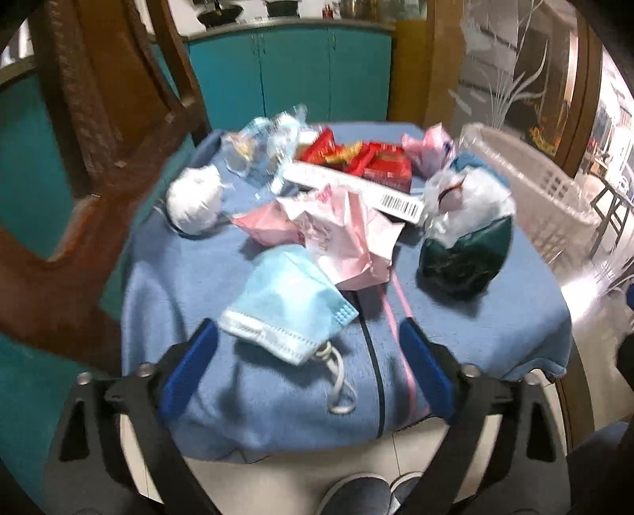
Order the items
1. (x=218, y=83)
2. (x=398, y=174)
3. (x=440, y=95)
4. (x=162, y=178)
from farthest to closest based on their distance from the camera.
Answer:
(x=218, y=83) > (x=440, y=95) > (x=398, y=174) > (x=162, y=178)

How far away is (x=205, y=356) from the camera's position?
93 mm

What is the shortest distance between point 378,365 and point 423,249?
0.085m

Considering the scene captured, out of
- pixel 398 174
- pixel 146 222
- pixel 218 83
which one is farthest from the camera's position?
pixel 218 83

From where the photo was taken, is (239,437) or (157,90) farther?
(157,90)

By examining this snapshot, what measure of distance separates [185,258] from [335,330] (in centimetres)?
15.3

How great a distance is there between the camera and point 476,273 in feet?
0.437

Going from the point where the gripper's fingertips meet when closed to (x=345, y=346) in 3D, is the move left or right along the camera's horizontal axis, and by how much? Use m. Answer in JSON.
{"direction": "right", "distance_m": 0.024}

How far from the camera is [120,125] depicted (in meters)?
0.135

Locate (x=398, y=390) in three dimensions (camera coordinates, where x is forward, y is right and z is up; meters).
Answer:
(0.124, 0.056, -0.082)

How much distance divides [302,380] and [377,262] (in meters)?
0.082

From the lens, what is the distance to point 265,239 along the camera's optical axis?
7.00 inches

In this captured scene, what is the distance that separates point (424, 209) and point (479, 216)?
0.048 meters

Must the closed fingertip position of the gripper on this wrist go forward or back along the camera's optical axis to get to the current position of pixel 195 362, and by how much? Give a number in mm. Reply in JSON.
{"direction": "back", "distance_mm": 48}

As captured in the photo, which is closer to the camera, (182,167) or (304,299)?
(304,299)

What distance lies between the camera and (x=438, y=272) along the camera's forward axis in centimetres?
15.3

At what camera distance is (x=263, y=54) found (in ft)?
3.491

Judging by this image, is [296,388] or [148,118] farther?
[148,118]

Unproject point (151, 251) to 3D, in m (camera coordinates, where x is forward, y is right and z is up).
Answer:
(0.177, -0.132, 0.003)

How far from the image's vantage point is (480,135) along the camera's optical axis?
0.317 meters

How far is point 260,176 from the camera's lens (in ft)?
0.948

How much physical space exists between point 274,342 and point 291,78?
158.1 cm

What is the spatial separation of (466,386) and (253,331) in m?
0.096

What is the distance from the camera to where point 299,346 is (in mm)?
105

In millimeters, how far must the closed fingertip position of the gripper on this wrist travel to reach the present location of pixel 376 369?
55

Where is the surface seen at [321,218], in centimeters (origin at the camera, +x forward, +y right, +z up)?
(13.3, 0.8, 2.0)

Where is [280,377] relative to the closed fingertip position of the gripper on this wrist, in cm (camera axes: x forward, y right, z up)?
(0.3, -1.6, -3.9)
